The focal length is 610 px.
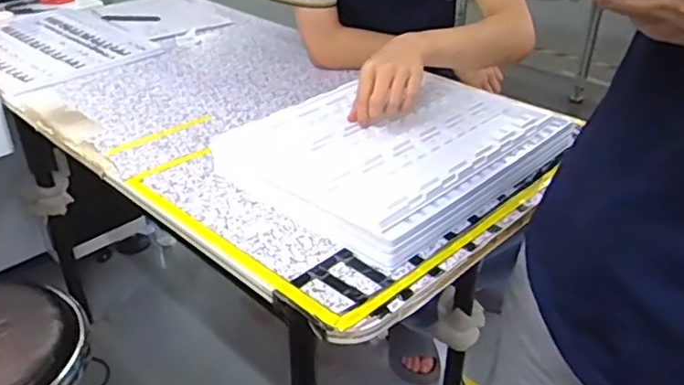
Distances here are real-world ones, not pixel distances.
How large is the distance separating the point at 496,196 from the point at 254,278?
329mm

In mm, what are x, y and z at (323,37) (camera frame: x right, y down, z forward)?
(-35, -288, 1135)

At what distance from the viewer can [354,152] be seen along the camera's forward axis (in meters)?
0.79

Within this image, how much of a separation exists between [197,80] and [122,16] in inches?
17.41

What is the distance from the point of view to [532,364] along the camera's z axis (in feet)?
2.33

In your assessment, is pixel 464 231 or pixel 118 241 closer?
pixel 464 231

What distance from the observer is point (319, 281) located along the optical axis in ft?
2.03

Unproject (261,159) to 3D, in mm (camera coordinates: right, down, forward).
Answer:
(-107, -43, 806)

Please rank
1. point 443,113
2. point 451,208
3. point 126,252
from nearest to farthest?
1. point 451,208
2. point 443,113
3. point 126,252

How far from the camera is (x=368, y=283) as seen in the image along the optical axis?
0.62 metres

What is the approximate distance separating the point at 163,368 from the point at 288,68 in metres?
0.77

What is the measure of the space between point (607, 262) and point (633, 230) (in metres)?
0.04

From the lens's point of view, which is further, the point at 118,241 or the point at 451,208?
the point at 118,241

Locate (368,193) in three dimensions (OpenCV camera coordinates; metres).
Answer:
(0.030, 0.001, 0.708)

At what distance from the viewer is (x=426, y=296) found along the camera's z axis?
2.045ft

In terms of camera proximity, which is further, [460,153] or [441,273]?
[460,153]

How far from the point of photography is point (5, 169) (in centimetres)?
162.1

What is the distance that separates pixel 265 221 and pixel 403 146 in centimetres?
21.2

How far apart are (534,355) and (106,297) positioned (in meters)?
1.40

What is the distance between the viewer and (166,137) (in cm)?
89.8

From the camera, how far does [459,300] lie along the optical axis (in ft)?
3.86

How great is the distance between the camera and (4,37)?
50.00 inches

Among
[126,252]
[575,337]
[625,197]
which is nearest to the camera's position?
[625,197]
